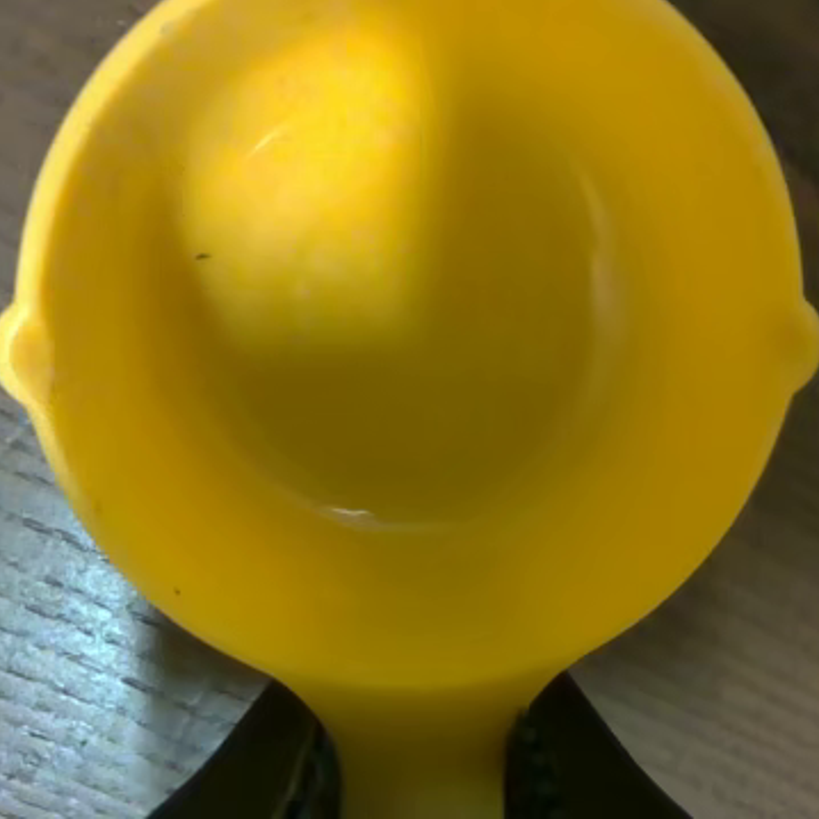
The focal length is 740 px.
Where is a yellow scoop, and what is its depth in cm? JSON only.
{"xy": [407, 338], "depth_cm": 8.8}
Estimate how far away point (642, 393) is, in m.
0.08
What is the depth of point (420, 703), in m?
0.07
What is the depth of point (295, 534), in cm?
8.6
